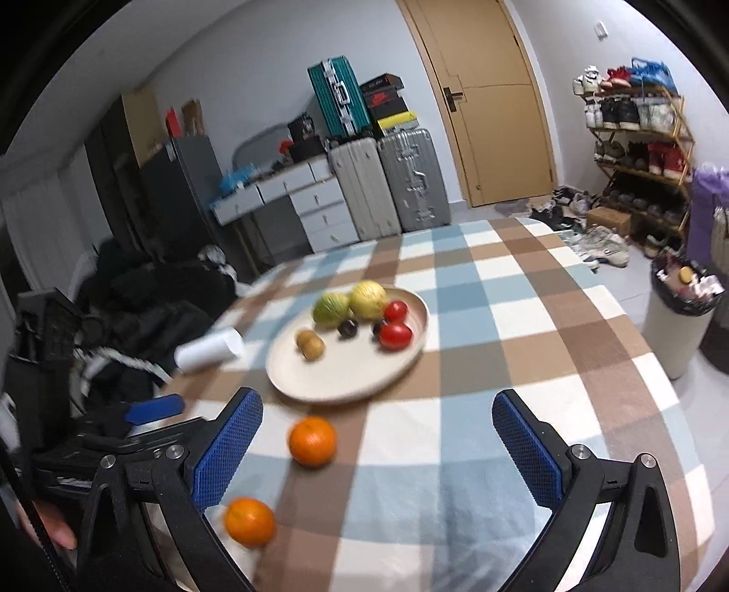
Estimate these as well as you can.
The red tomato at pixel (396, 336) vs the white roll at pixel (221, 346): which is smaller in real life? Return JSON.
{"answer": "red tomato"}
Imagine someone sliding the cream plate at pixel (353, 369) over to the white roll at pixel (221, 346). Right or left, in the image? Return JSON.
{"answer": "left"}
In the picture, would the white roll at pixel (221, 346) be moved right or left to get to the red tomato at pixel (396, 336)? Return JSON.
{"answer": "right"}
